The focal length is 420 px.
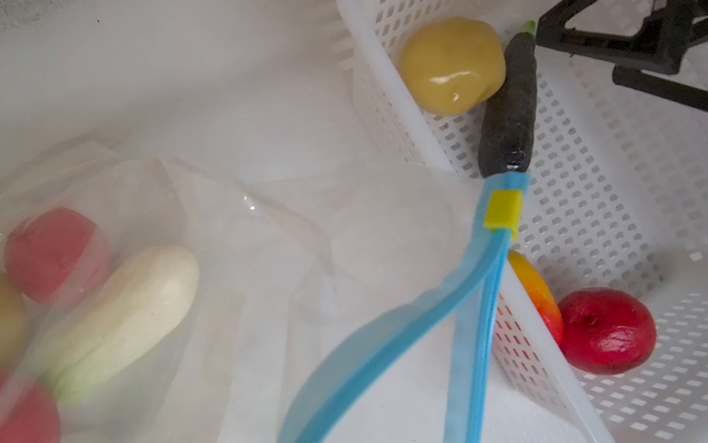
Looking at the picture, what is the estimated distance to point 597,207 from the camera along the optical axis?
0.422m

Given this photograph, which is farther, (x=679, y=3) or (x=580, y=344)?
(x=580, y=344)

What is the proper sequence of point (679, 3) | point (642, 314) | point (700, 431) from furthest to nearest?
point (642, 314)
point (700, 431)
point (679, 3)

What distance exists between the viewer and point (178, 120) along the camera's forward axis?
0.331 metres

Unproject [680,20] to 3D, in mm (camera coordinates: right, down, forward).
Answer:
(137, -79, 223)

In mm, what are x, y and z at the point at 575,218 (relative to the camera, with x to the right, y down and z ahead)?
(187, 1, 411)

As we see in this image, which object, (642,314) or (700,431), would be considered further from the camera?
(642,314)

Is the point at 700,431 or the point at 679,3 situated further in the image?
the point at 700,431

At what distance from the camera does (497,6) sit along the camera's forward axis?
1.419ft

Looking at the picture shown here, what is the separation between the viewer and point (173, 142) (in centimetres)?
32.5

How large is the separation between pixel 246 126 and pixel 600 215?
31.8 centimetres

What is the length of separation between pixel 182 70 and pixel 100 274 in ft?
0.584

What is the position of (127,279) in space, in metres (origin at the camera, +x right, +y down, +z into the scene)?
(-0.143, 0.033, 0.243)

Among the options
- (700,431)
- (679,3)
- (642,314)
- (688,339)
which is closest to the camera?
(679,3)

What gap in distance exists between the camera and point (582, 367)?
0.337m

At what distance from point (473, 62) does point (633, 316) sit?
20.4 cm

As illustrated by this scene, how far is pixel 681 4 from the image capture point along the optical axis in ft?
0.732

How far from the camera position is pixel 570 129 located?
1.438 ft

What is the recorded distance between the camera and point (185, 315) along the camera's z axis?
0.276 meters

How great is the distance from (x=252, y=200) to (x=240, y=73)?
0.109m

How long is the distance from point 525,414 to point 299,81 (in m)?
0.315

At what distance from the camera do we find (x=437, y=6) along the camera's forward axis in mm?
375

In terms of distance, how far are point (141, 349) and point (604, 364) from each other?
32.2 centimetres
